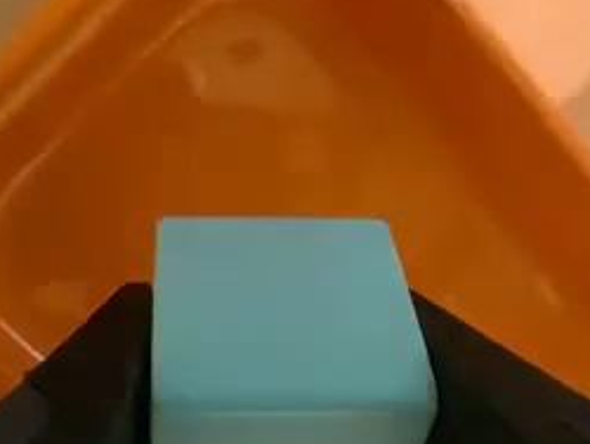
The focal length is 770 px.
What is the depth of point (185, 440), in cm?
8.0
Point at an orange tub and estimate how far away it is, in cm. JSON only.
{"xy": [225, 64], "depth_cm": 14.4}
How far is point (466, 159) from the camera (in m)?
0.156
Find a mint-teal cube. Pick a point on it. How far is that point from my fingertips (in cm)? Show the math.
Where the fingertips would meet: at (278, 322), depth ≈ 11.0 cm
Mint-teal cube: at (291, 336), depth ≈ 8.5 cm
Ahead = object depth − fingertip depth = 8.5 − 11.0 = -2.5 cm
Right of the fingertips ≈ -0.1 cm
Down from the fingertips ≈ -0.3 cm
Straight-line distance = √(ahead² + right² + down²) = √((-2.5)² + (-0.1)² + (-0.3)²) = 2.5 cm
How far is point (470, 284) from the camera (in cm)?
15.9
